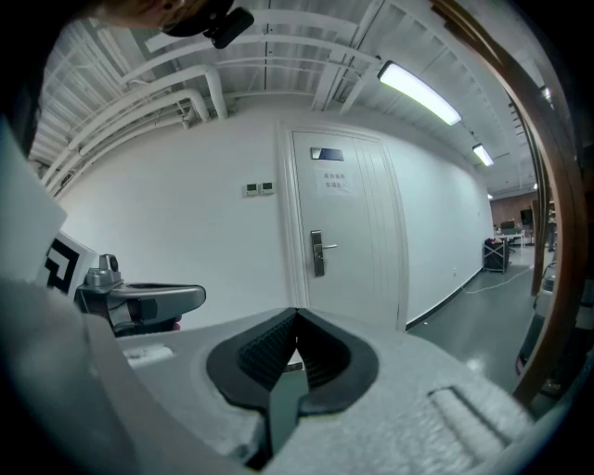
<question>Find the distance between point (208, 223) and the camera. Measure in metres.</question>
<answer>Approx. 0.862 m.</answer>
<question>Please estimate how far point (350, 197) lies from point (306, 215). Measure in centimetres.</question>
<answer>Approx. 39.6 cm.</answer>
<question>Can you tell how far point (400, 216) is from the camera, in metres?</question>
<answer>Approx. 1.117 m.</answer>
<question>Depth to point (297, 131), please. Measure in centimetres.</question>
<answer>Approx. 100.8 cm.</answer>
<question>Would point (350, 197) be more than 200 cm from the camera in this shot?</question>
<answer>No.</answer>
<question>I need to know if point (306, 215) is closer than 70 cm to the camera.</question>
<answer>No.</answer>
